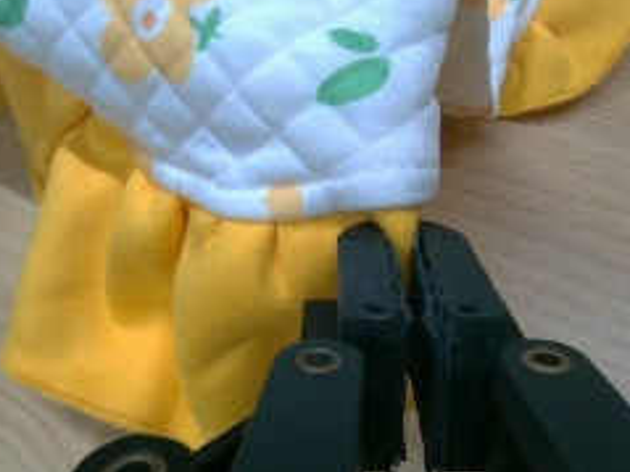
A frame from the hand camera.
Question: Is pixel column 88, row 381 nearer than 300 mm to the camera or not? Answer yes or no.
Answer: yes

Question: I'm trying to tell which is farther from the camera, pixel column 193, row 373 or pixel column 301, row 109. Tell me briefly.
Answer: Pixel column 193, row 373, by depth.

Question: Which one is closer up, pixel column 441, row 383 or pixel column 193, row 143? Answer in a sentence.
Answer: It looks like pixel column 441, row 383 is nearer.

